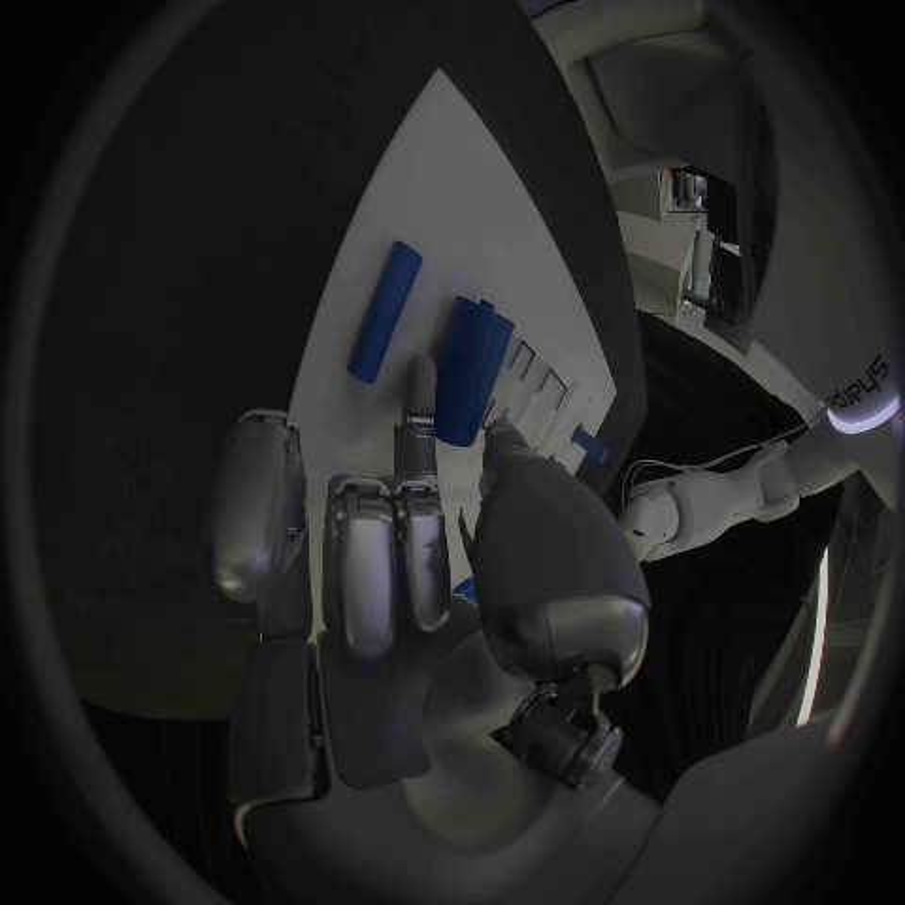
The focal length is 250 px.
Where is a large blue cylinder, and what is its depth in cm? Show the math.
Pixel: (476, 340)
Edge pixels: (439, 363), (494, 381)
Apparent span = sqrt((494 - 439)^2 + (381 - 363)^2) = 58 px
True span: about 2.9 cm
Depth = focal length * true span / apparent span = 250 * 2.9 / 58 = 12.5 cm
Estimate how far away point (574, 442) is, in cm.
28.3
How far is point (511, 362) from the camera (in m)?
0.159
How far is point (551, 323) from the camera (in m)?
0.179
